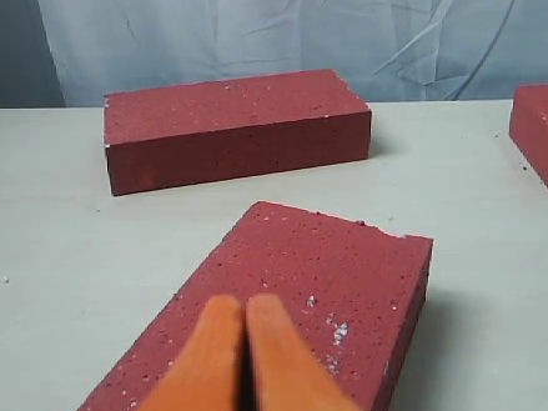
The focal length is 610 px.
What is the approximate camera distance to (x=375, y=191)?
52.9 cm

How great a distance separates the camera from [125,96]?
58.7cm

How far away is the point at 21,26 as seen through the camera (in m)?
0.746

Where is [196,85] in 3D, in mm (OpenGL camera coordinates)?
(-78, 120, -608)

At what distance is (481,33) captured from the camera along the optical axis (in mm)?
696

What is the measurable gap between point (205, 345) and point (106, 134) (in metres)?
0.445

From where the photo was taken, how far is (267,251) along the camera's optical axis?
1.230 feet

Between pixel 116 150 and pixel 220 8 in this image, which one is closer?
pixel 116 150

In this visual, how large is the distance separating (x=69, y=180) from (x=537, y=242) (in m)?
0.395

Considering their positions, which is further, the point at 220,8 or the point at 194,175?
the point at 220,8

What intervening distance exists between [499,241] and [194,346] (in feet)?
1.350

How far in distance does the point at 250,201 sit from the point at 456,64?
34.1 centimetres

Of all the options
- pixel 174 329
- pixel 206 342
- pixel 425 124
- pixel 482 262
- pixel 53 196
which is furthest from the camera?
pixel 425 124

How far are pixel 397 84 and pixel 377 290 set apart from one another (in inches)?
17.23

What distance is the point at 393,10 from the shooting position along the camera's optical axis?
2.250 ft

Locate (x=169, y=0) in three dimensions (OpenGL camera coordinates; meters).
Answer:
(-0.120, 0.234, -0.691)

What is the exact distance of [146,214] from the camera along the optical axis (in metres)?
0.507

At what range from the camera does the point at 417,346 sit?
1.238 feet

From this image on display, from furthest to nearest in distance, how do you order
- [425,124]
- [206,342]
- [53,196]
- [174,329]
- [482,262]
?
[425,124] → [53,196] → [482,262] → [174,329] → [206,342]

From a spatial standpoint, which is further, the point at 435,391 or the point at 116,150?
the point at 116,150

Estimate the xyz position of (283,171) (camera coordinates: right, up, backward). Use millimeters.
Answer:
(9, 31, -558)

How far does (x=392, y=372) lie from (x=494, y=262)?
0.160m

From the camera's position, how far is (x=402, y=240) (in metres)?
0.388
